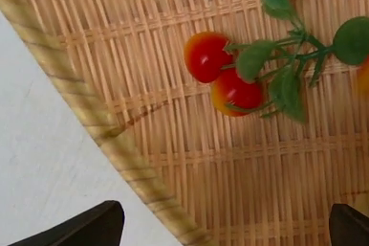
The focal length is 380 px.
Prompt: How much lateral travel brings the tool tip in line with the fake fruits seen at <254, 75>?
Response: About 1.3 cm right.

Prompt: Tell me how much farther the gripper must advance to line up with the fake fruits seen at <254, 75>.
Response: 5.5 cm forward.

